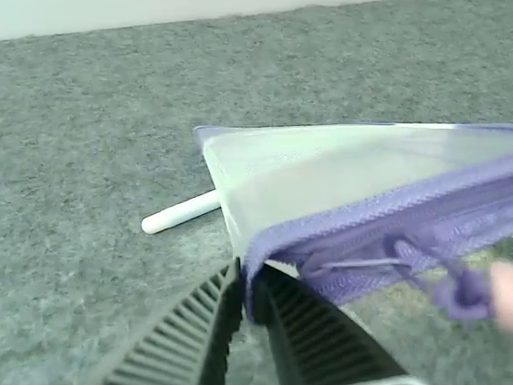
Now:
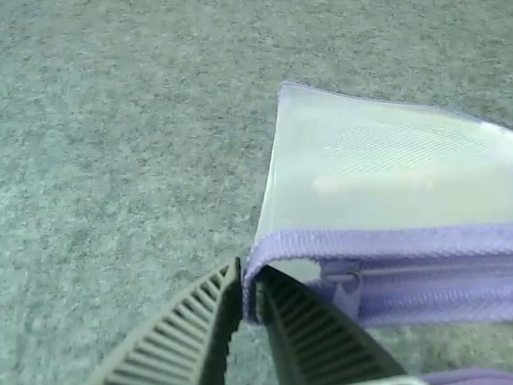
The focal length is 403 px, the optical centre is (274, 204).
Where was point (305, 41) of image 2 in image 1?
[116, 83]
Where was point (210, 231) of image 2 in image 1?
[35, 300]
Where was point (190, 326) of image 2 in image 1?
on the gripper
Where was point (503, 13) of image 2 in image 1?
[297, 29]
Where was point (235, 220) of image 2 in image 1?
[62, 281]
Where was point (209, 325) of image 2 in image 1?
on the gripper
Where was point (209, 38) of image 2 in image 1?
[8, 97]
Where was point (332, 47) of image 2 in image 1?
[144, 85]
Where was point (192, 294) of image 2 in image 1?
on the gripper
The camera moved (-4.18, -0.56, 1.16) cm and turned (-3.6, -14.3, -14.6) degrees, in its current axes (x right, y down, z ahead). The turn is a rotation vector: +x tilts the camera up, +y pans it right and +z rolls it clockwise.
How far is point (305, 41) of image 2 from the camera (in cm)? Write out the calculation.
Match in image 1: (116, 83)
Lens distortion: small
Corrected for the turn = (116, 83) rotated by (3.6, 14.3, 14.6) degrees = (257, 40)
Shift in x = 257 − 305 = -48 px
Pixels from centre = 257 − 274 = -17 px
Depth = (focal length × move right − pixels from centre × move ahead) ÷ shift = (403 × (-4.18) − (-17) × 1.16) ÷ (-48) = (-1684.54 − (-19.72)) ÷ (-48) = -1664.82 ÷ (-48) = 34.7 cm
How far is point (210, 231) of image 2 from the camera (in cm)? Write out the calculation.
Match in image 1: (35, 300)
Lens distortion: small
Corrected for the turn = (35, 300) rotated by (3.6, 14.3, 14.6) degrees = (145, 221)
Shift in x = 145 − 210 = -65 px
Pixels from centre = 145 − 274 = -129 px
Depth = (focal length × move right − pixels from centre × move ahead) ÷ shift = (403 × (-4.18) − (-129) × 1.16) ÷ (-65) = (-1684.54 − (-149.64)) ÷ (-65) = -1534.9 ÷ (-65) = 23.6 cm
